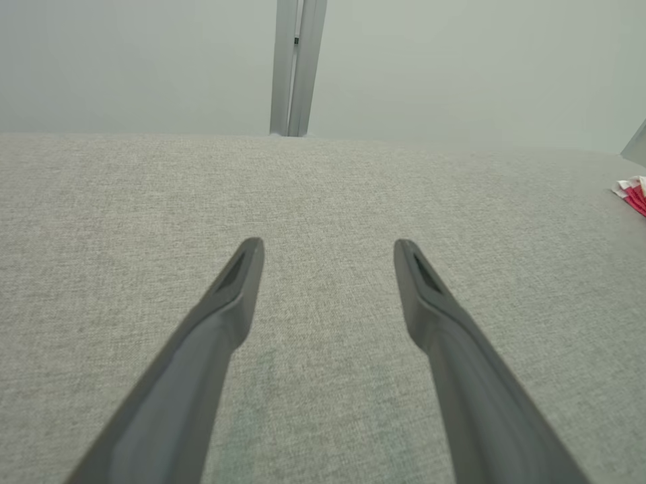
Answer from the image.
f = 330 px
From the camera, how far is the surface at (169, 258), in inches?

Looks like 6.6 inches.

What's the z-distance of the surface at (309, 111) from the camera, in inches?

Depth: 24.2 inches.

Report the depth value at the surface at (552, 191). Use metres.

0.314 metres from the camera.

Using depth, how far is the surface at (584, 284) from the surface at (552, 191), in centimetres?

14.1 centimetres or so.

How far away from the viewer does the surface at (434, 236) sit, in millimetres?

Its depth is about 219 millimetres.

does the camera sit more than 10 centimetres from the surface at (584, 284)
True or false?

true

